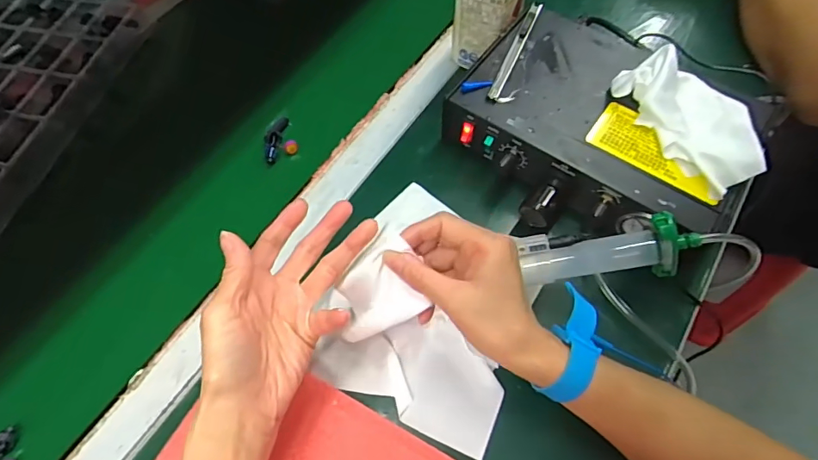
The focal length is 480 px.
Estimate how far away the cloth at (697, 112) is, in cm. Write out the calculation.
Endpoints: (645, 59), (747, 179)
True size ≈ 12.3 cm
Size in pixels = √((747 - 645)² + (179 - 59)²) = 157 px
Distance = focal length · true size / size in pixels = 480 · 12.3 / 157 = 37.6 cm
